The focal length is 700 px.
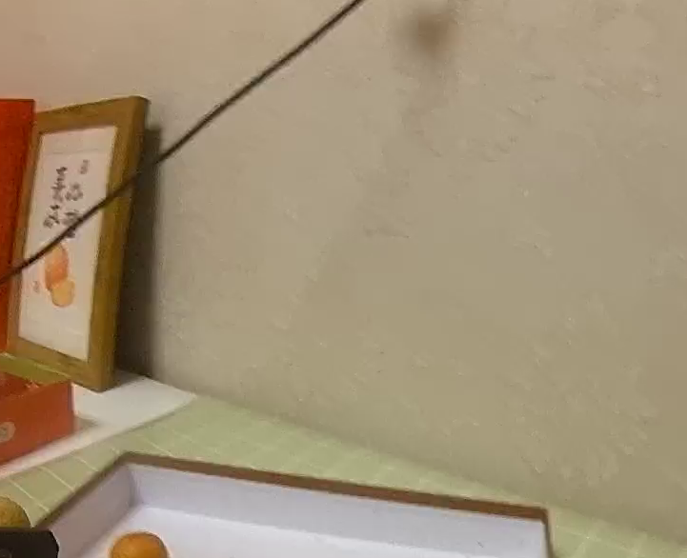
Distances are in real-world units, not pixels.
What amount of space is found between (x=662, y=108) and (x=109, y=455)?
563 millimetres

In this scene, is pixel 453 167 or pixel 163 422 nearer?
pixel 453 167

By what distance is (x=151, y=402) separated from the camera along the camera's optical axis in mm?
784

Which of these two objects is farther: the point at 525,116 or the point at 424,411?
the point at 424,411

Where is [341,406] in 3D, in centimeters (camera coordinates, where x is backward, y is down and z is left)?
(-72.0, 12.9, 0.2)

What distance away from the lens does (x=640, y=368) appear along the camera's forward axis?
53.9 cm

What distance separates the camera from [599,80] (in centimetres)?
54.2

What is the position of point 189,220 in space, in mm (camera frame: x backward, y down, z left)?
(-827, -73, 180)

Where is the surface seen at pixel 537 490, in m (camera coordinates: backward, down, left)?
(-0.599, 0.186, -0.173)

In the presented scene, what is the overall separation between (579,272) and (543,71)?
173mm

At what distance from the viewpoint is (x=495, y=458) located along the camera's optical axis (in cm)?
62.2

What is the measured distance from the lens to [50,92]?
99.1 centimetres

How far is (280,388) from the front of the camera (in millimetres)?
766

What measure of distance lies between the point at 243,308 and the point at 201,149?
0.629 ft

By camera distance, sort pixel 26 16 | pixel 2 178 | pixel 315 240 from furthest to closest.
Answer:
pixel 26 16 → pixel 2 178 → pixel 315 240

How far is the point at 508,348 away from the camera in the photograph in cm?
60.9

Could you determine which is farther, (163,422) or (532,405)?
(163,422)

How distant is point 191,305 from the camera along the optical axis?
2.743ft

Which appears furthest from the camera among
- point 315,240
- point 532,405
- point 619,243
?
point 315,240

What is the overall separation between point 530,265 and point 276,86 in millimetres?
330

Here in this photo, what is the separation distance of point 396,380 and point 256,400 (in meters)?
0.189

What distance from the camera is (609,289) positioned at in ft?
1.811

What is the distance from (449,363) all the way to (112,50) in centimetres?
61.7
